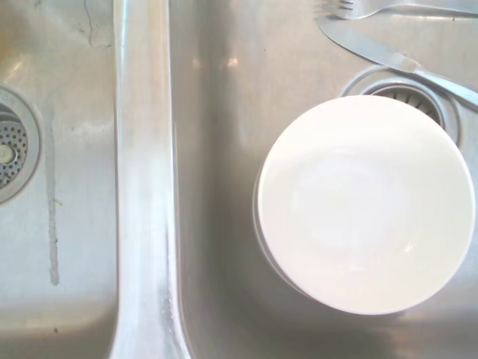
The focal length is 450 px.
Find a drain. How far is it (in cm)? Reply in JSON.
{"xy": [19, 130], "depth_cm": 45.0}
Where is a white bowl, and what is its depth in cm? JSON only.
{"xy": [366, 194], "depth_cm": 34.7}
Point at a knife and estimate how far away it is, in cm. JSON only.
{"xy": [342, 35], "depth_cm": 45.6}
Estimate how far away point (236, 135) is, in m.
0.450
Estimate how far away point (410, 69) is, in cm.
45.4
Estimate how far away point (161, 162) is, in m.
0.238
